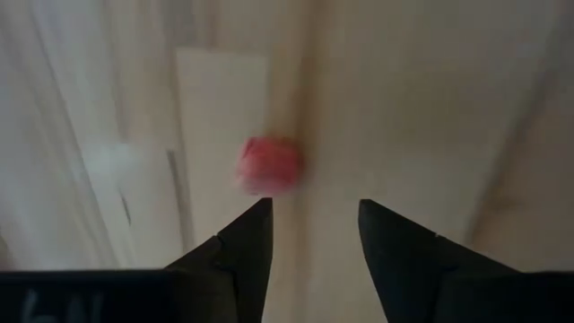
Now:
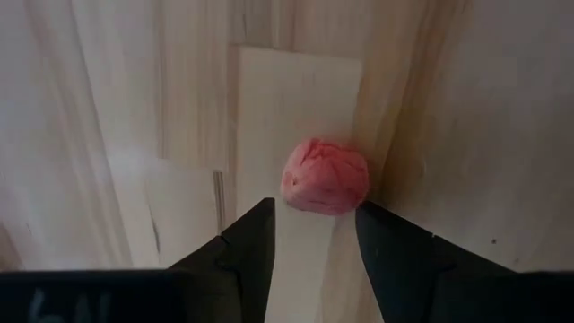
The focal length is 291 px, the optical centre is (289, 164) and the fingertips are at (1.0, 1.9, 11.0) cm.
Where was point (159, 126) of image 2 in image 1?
[120, 120]
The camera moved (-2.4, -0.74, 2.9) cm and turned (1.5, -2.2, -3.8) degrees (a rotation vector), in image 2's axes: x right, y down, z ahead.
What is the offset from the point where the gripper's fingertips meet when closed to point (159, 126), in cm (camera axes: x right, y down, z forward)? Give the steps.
Same point in image 1: (120, 120)
Lens distortion: small
Without the rotation = (120, 120) rotated by (-1.5, 2.2, 3.8) degrees = (138, 118)
Shift in x = 138 - 159 = -21 px
Pixels from centre = 138 - 289 = -151 px
Depth = (focal length × move right - pixels from centre × move ahead) / shift = (291 × (-2.4) - (-151) × 2.9) / (-21) = (-698.4 - (-437.9)) / (-21) = -260.5 / (-21) = 12.4 cm
Right of the camera = (x - centre x) × depth / focal length = (159 - 289) × 12.4 / 291 = -5.5 cm
Down from the camera = (y - centre y) × depth / focal length = (126 - 164) × 12.4 / 291 = -1.6 cm
Offset = (right, down, depth) - fingertips = (-5.5, -1.6, 12.4) - (1.0, 1.9, 11.0) = (-6.5, -3.5, 1.4) cm
Would closing now pinch that exact spot? no
